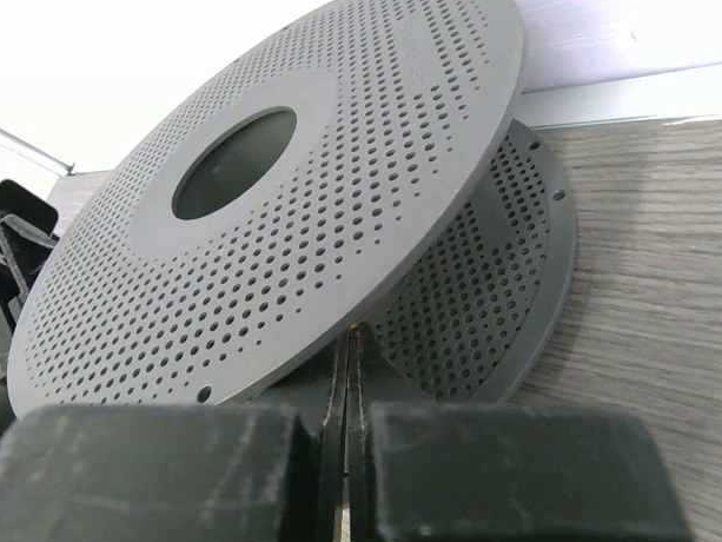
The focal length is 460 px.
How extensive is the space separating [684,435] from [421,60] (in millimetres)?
121

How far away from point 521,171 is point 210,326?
13.3 cm

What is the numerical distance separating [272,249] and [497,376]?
0.265ft

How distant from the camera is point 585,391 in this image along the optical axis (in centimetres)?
13.5

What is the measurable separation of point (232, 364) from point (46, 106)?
60.4 cm

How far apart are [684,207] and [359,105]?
0.103m

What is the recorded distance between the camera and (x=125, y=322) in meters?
0.119

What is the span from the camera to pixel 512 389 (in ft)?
0.451

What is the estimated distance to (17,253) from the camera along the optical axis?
214 millimetres

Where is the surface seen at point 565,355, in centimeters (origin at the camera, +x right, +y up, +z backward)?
(6.4, -2.6, -14.3)

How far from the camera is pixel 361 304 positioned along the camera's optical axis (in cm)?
8.3

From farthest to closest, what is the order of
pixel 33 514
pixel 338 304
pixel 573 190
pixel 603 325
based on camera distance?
pixel 573 190
pixel 603 325
pixel 338 304
pixel 33 514

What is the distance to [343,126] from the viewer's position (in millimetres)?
127

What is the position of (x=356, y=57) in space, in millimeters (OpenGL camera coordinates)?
(-2, 70, -150)

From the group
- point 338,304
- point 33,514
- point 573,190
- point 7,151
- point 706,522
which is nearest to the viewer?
point 33,514

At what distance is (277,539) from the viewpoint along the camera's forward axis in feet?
0.116

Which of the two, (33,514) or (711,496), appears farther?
(711,496)

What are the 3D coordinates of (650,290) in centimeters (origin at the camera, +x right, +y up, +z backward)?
(8.6, -0.6, -13.6)

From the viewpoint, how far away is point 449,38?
12.8 cm

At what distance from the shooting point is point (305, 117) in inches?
5.62

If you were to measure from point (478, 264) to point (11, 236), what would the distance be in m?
0.220

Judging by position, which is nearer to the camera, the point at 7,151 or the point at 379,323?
the point at 379,323
